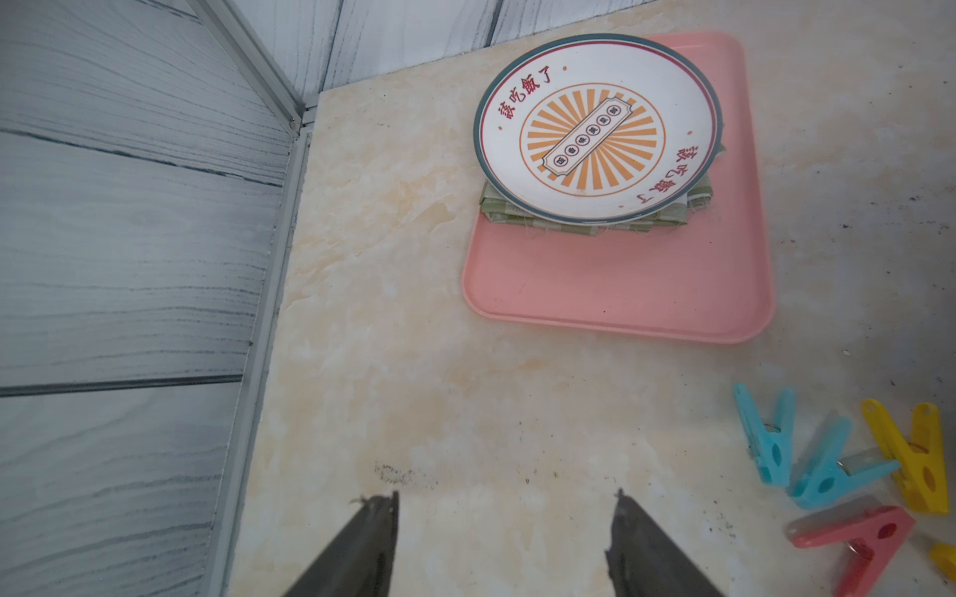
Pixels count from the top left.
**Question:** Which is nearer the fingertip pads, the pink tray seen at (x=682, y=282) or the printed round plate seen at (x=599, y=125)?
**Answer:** the pink tray

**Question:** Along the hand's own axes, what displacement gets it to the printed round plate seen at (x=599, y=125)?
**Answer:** 3.8 inches right, then 3.7 inches up, then 10.6 inches forward

